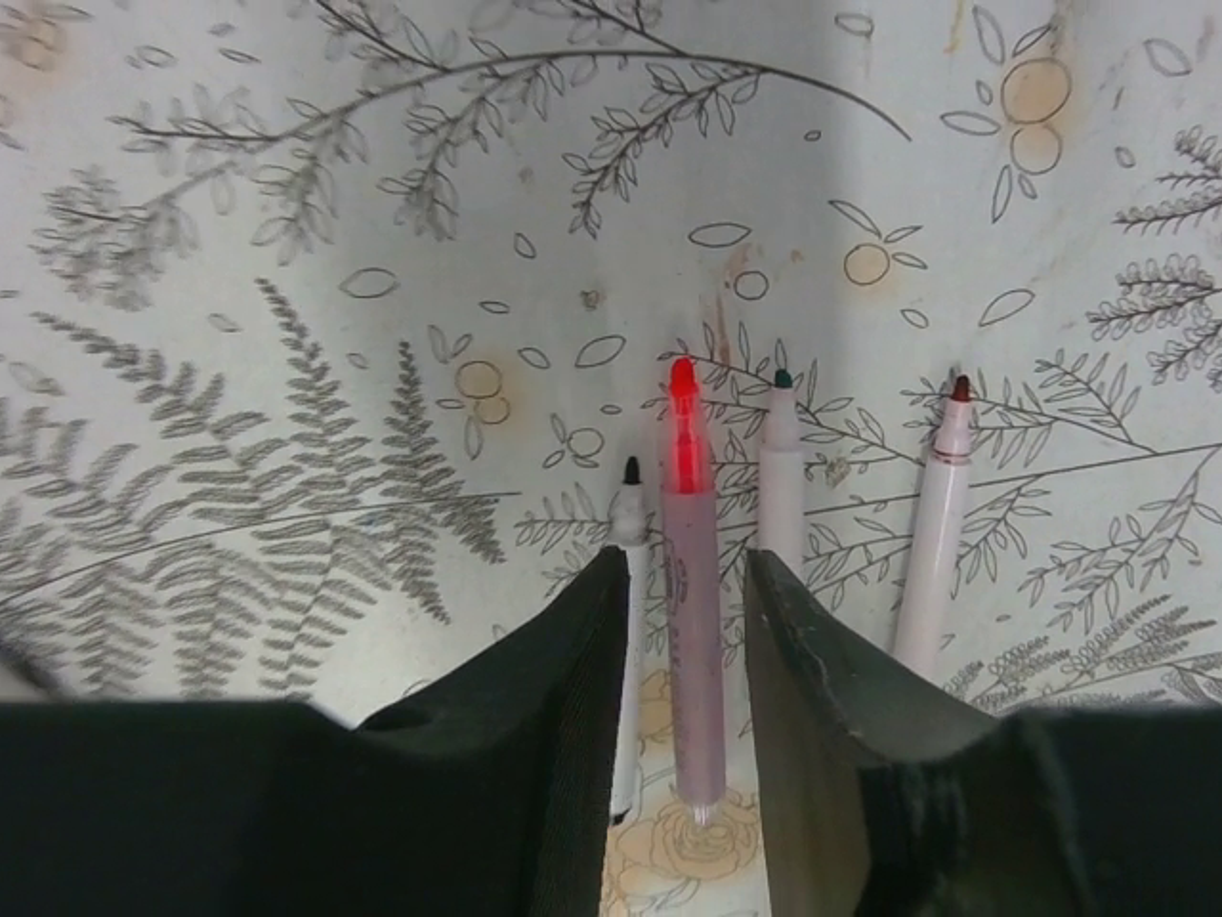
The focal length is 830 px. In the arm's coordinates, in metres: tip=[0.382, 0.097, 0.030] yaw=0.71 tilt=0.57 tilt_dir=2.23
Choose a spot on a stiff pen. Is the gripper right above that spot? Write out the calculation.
Stiff pen: at (694, 650)
Where the gripper would land: (684, 529)
Error right in the image ≈ 0.002 m
Error up in the image ≈ -0.028 m
Image right, in the arm's axes = (cos(yaw), sin(yaw)) = (cos(0.71), sin(0.71)) = (0.758, 0.652)
Image up, in the arm's axes = (-sin(yaw), cos(yaw)) = (-0.652, 0.758)
Move = error right × image right + error up × image up = 0.002 × (0.758, 0.652) + (-0.028) × (-0.652, 0.758) = (0.020, -0.020) m
Target = tip + move = (0.382, 0.097) + (0.020, -0.020) = (0.402, 0.077) m
Length of the move = √(0.020² + (-0.020)²) = 0.028 m
Lined up (within 0.02 m)? 0.028 ≥ 0.02, so no
